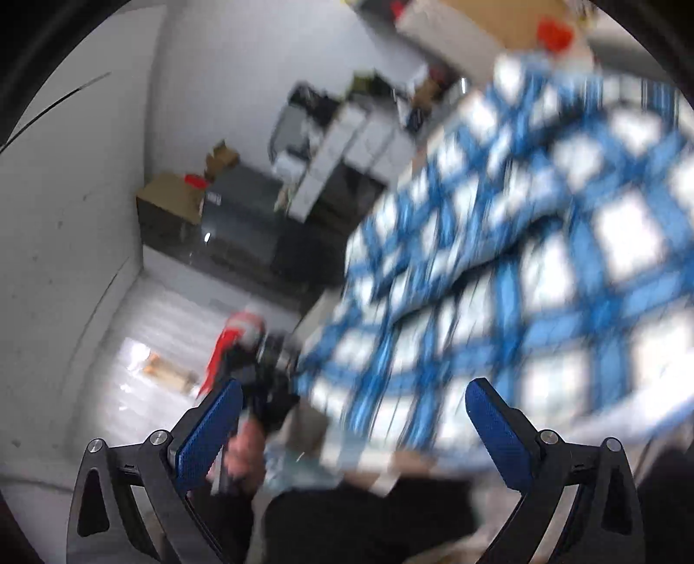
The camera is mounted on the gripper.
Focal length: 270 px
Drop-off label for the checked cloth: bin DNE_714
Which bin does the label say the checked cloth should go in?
The checked cloth should go in bin DNE_714.
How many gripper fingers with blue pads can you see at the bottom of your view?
There are two gripper fingers with blue pads.
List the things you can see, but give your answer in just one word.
Fabric
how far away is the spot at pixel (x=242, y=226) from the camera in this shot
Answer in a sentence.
In camera coordinates, the spot at pixel (x=242, y=226) has a depth of 191 centimeters.
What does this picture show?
It shows a tilted, blurry view of a cluttered room with a large blue and white checked cloth, a hand holding a black and red device, and furniture with items piled on top.
